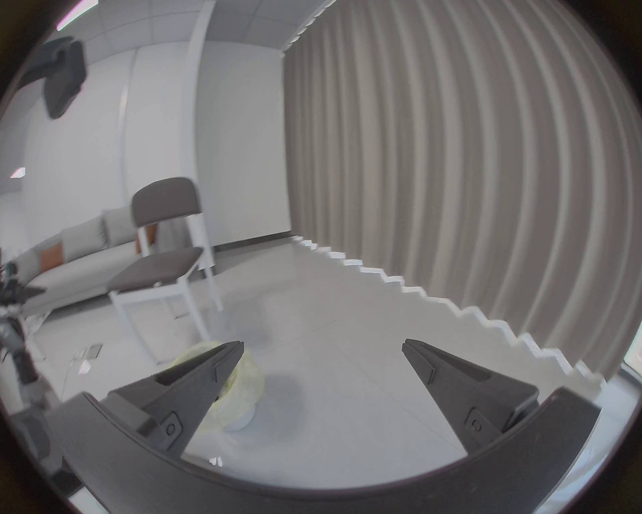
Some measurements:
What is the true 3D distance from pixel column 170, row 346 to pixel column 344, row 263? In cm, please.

131.5

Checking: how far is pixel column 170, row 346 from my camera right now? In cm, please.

65.4

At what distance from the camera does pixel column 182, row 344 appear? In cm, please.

67.4

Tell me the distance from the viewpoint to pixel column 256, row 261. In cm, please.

156.6

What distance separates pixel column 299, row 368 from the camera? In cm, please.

60.3

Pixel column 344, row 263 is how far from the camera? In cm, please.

144.2

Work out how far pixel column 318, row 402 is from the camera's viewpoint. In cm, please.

47.3

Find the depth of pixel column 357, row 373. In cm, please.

56.8

